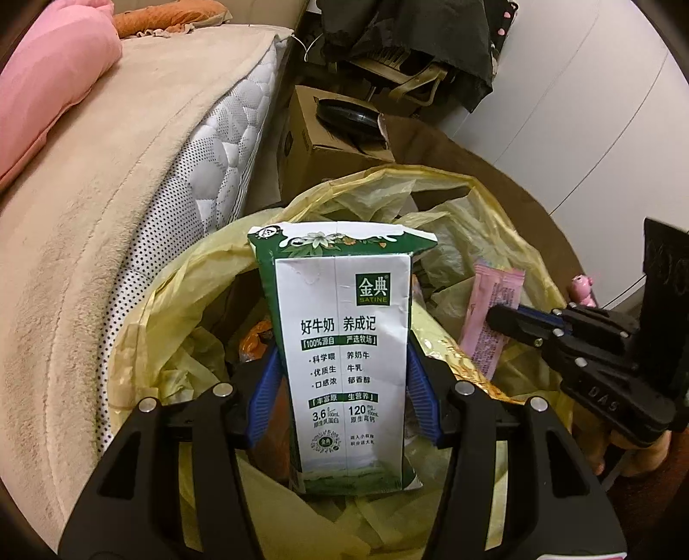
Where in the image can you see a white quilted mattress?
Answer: (224,151)
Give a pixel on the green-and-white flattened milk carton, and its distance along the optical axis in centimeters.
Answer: (345,366), 10.2 cm
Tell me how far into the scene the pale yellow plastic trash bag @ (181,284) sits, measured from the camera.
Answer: 9.0 cm
